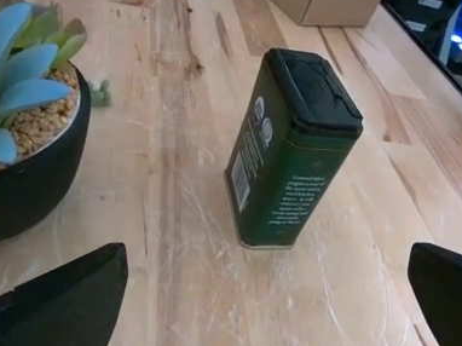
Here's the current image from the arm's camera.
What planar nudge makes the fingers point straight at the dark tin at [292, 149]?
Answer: 0.017 meters to the right; 0.018 meters up
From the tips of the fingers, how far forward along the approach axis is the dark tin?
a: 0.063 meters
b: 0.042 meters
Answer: a
